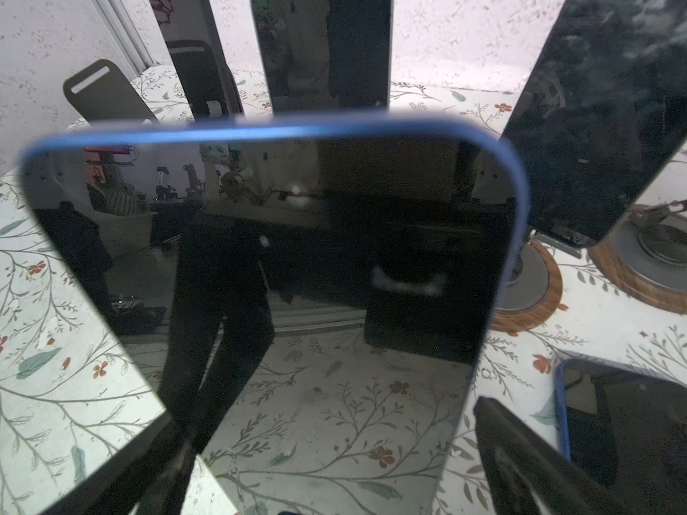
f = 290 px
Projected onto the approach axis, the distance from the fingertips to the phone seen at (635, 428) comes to 3.8 cm.
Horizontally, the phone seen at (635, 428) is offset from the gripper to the right.
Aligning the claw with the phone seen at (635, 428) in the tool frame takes 16.7 cm to the right and 6.8 cm down.
